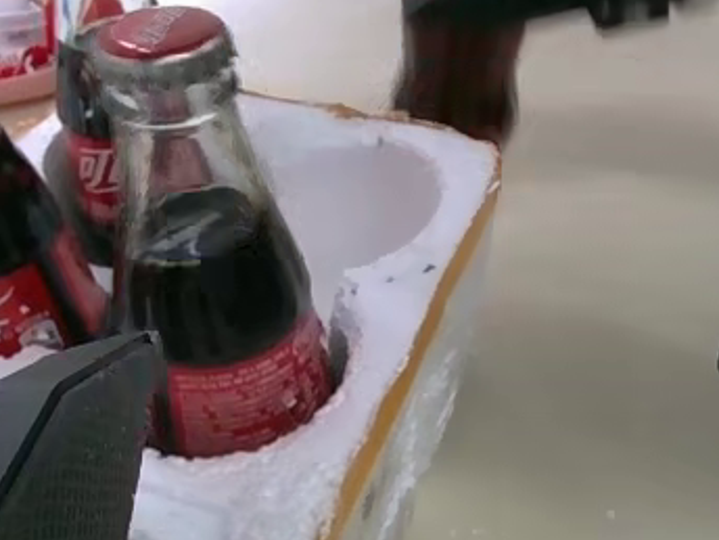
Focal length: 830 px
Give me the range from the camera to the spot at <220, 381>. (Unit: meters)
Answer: about 0.196 meters
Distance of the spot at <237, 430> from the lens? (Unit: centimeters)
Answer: about 20.1 centimeters
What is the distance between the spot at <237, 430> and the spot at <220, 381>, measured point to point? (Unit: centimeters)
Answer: about 1.4 centimeters
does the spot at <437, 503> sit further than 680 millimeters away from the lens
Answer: no
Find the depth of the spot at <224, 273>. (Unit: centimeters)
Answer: about 18.8 centimeters
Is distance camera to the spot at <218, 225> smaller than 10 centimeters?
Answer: no
